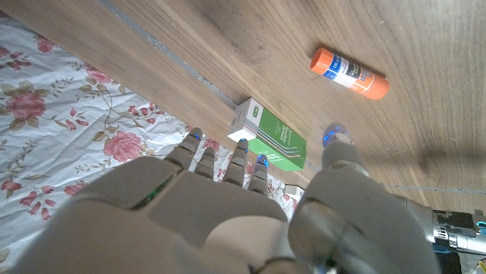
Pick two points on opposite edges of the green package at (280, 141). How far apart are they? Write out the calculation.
Real size ≈ 20.4 cm
Opposite edges: (235, 114), (306, 157)
Size in the image = √((306 - 235)² + (157 - 114)²) = 83 px
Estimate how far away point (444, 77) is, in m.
0.210
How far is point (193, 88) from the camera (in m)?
0.387
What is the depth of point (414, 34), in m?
0.182
